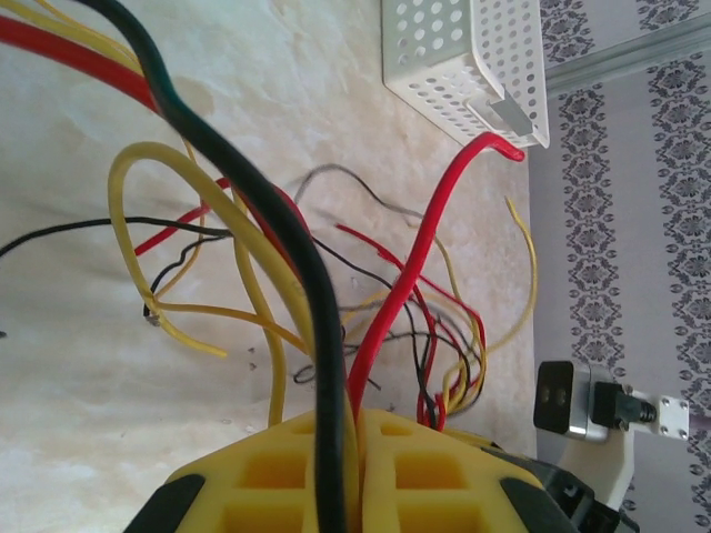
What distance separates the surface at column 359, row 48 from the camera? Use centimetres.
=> 33.9 centimetres.
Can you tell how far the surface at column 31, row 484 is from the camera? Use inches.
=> 5.9 inches.
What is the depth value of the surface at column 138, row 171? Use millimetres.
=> 190 millimetres.
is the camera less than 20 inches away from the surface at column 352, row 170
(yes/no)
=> Yes.
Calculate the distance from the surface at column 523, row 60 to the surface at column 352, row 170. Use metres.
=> 0.303 metres.
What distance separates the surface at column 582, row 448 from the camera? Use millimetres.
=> 227 millimetres.
